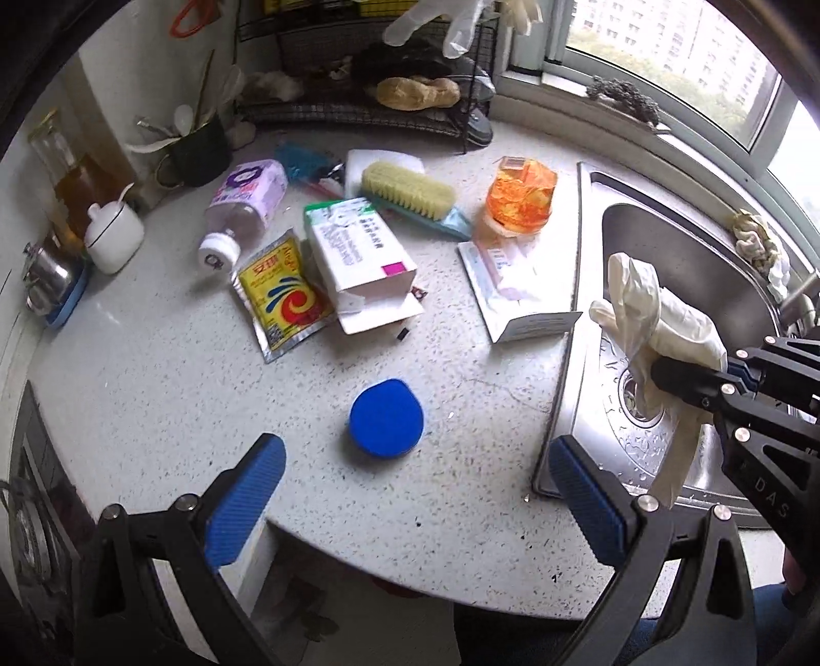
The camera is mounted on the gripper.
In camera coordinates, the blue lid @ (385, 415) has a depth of 18 centimetres.
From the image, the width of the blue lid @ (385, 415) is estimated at 4 centimetres.
